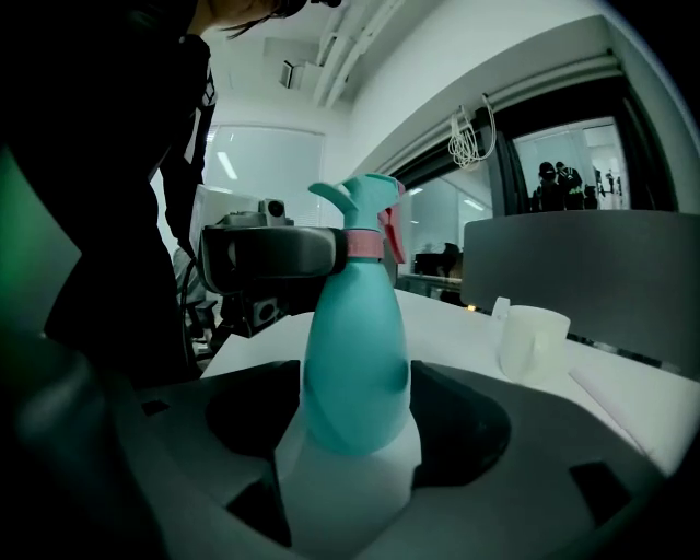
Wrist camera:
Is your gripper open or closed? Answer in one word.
Open
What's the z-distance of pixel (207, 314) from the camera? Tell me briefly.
It's 0.845 m away.
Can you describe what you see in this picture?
A teal spray bottle with a pink collar and trigger stands in front of a white table holding a white cup, with a person in dark clothing at the left and windows behind.
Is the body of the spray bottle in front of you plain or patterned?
The body of the spray bottle is plain, with no pattern on it.
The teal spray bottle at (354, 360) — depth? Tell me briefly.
The teal spray bottle at (354, 360) sits about 0.069 m away.
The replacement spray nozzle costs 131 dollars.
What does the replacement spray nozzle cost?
The replacement spray nozzle costs 131 dollars.
